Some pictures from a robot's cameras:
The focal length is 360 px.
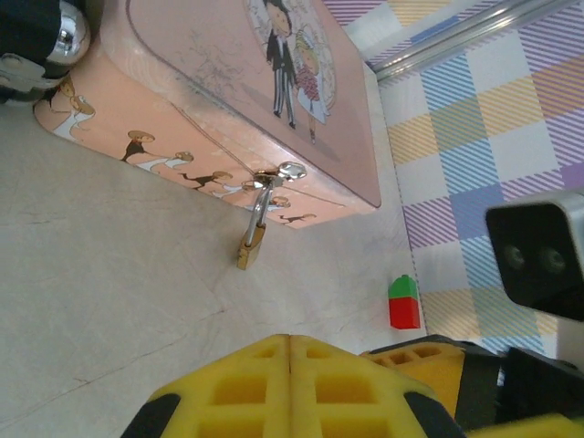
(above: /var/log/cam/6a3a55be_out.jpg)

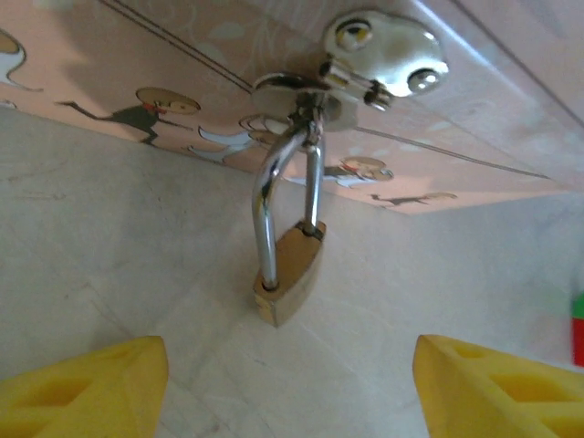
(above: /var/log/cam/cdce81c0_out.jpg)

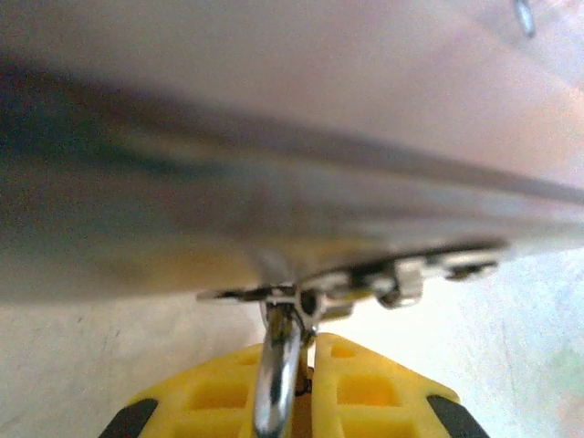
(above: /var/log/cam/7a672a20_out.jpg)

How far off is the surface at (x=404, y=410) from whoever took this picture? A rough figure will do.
0.06 m
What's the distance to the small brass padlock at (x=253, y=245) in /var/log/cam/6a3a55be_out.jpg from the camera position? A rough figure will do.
0.26 m
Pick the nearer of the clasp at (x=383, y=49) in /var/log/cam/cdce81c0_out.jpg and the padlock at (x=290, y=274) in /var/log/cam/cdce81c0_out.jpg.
the clasp
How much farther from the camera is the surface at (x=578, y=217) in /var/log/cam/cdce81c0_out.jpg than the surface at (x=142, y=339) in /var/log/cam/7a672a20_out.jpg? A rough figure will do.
0.26 m
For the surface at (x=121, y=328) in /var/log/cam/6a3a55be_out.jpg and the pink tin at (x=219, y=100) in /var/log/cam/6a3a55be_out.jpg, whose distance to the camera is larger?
the surface at (x=121, y=328) in /var/log/cam/6a3a55be_out.jpg
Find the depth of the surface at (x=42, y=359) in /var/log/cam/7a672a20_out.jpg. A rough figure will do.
0.07 m
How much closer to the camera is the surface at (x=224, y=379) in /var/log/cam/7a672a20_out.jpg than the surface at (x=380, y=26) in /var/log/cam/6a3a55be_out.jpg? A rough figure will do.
0.57 m
